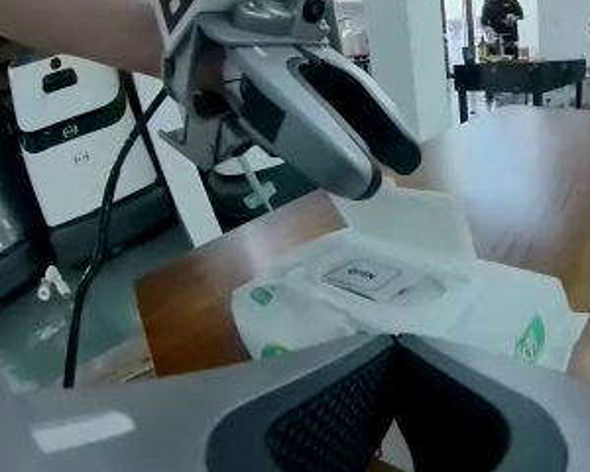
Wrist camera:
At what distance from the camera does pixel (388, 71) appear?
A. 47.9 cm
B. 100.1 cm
B
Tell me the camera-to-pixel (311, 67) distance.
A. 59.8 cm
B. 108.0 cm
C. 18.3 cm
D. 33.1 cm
C
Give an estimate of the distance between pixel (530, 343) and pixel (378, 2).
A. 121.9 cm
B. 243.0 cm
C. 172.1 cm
A
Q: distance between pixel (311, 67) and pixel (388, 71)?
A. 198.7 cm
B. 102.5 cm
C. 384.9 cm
B
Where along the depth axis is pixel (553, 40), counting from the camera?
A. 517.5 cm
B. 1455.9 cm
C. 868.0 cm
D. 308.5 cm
D
